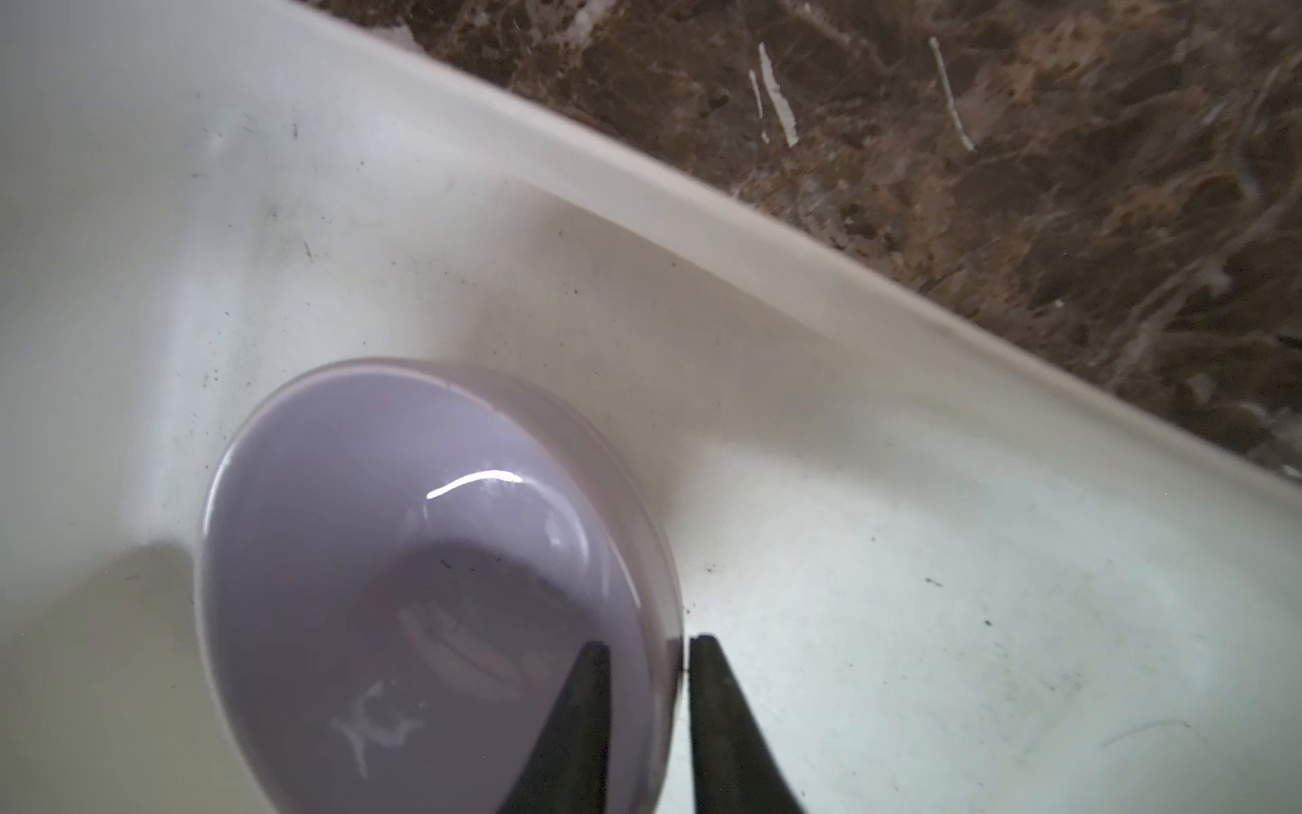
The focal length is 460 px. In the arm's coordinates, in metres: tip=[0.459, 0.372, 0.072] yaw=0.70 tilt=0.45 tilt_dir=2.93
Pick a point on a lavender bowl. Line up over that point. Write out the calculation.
Lavender bowl: pixel (395, 565)
Spot straight below the gripper: (691, 558)
Error right in the picture ≈ -0.080 m
Error up in the picture ≈ 0.003 m
Picture right, in the arm's axes = (cos(yaw), sin(yaw)) = (cos(0.70), sin(0.70)) = (0.765, 0.644)
Picture up, in the arm's axes = (-sin(yaw), cos(yaw)) = (-0.644, 0.765)
Move = error right × picture right + error up × picture up = -0.080 × (0.765, 0.644) + 0.003 × (-0.644, 0.765) = (-0.063, -0.049) m
Goal = tip + move = (0.459, 0.372) + (-0.063, -0.049) = (0.396, 0.323) m
Length of the move = √((-0.063)² + (-0.049)²) = 0.080 m
Already lined up (within 0.02 m)? 0.080 ≥ 0.02, so no
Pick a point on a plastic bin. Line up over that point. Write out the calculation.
Plastic bin: pixel (915, 549)
Spot straight below the gripper: (691, 558)
Error right in the picture ≈ 0.062 m
Error up in the picture ≈ 0.009 m
Picture right, in the arm's axes = (cos(yaw), sin(yaw)) = (cos(0.70), sin(0.70)) = (0.765, 0.644)
Picture up, in the arm's axes = (-sin(yaw), cos(yaw)) = (-0.644, 0.765)
Move = error right × picture right + error up × picture up = 0.062 × (0.765, 0.644) + 0.009 × (-0.644, 0.765) = (0.042, 0.047) m
Goal = tip + move = (0.459, 0.372) + (0.042, 0.047) = (0.501, 0.419) m
Length of the move = √(0.042² + 0.047²) = 0.063 m
Already lined up (within 0.02 m)? 0.063 ≥ 0.02, so no
